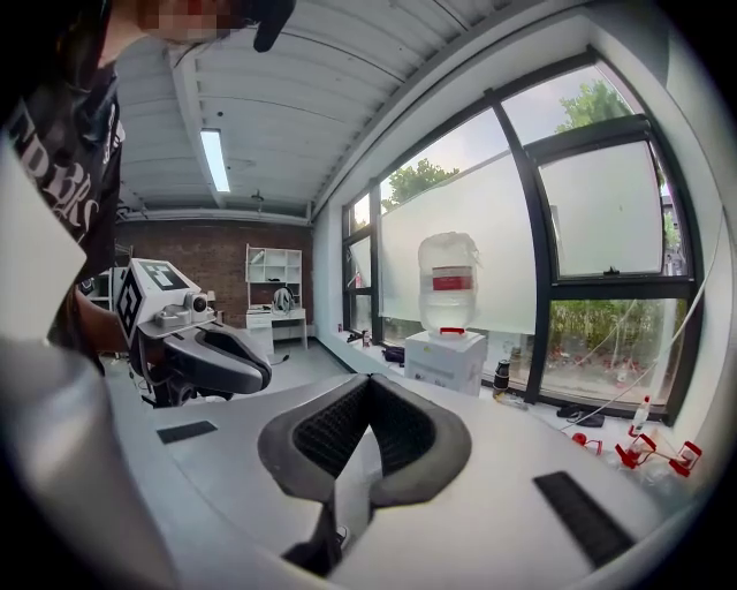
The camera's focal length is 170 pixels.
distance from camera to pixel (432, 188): 1.5 m
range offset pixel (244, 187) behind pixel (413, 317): 0.6 m
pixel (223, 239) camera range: 2.7 m
